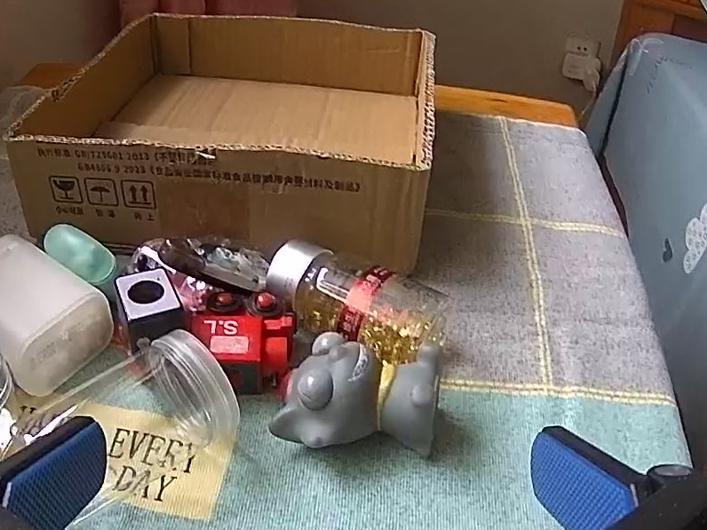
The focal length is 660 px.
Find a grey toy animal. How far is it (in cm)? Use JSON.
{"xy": [330, 400], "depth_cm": 28.1}
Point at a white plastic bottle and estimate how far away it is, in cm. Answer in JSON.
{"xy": [43, 316], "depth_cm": 30.3}
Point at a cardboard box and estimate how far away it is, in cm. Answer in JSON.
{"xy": [118, 147], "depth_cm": 35.3}
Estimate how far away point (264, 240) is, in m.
0.38
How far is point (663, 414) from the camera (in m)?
0.32
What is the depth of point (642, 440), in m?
0.30
